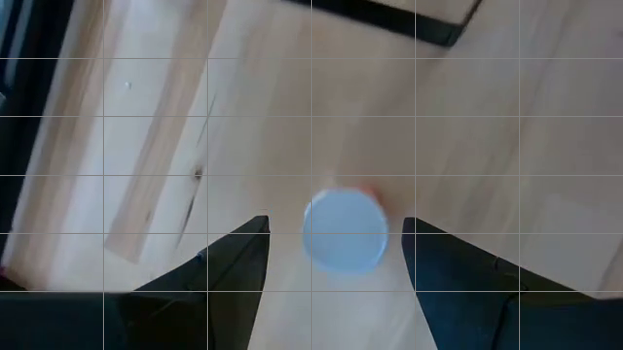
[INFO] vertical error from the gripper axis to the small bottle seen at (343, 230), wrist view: up by 0.9 cm
